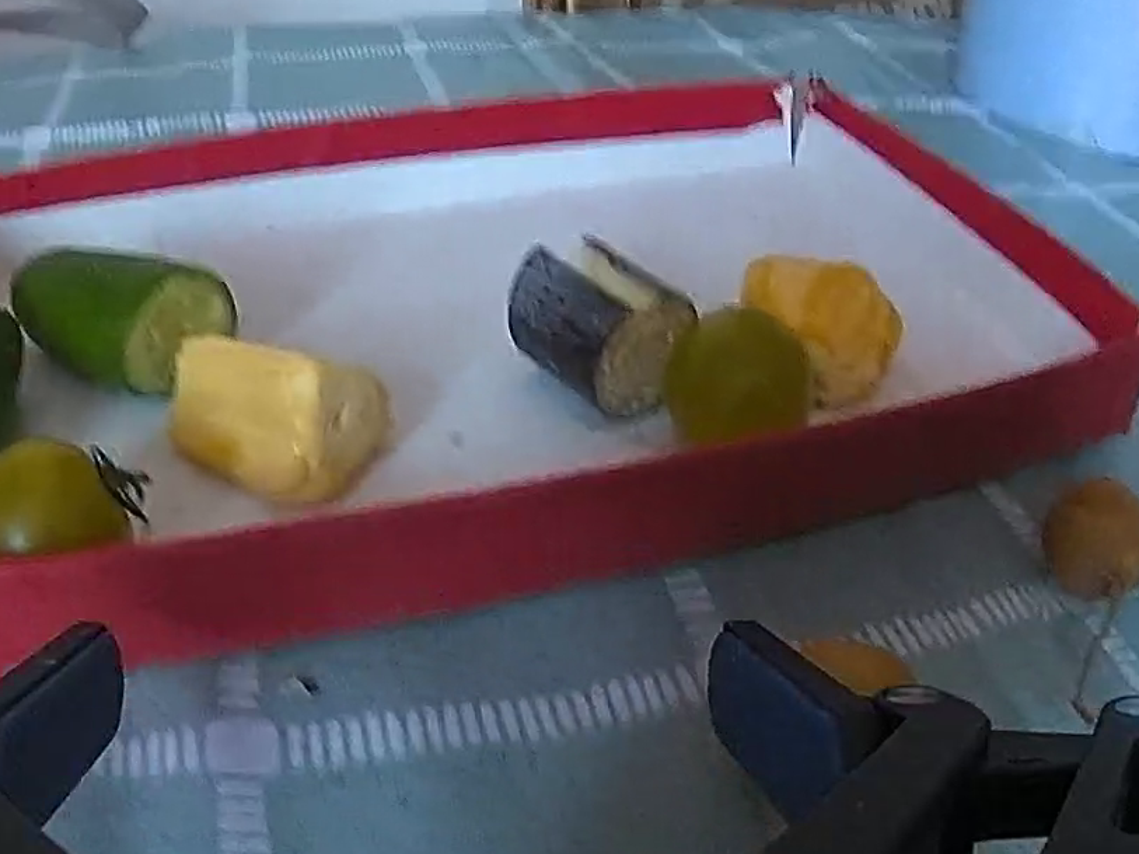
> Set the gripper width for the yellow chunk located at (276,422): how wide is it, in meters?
0.031 m
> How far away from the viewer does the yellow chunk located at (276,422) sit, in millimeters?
214 mm
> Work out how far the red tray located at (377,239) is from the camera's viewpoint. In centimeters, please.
33.0 cm
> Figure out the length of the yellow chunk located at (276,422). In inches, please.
1.9 in
